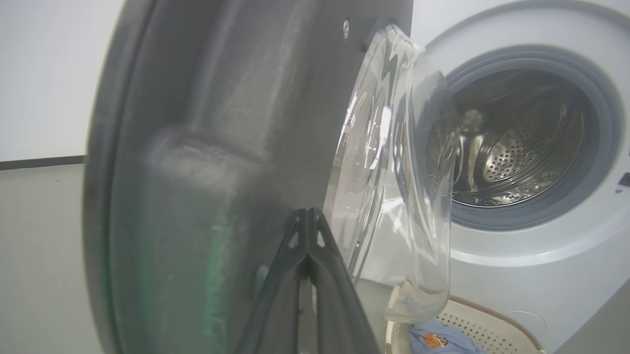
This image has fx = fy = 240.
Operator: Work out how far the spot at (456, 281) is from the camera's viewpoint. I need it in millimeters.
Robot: 516 mm
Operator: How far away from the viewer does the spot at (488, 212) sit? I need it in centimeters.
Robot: 46.8 cm
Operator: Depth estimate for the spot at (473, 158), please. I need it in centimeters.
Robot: 65.2 cm
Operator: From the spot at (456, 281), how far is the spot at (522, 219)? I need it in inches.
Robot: 7.4 in
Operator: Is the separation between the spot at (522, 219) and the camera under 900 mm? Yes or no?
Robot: yes
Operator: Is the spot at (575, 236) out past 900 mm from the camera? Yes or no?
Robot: no
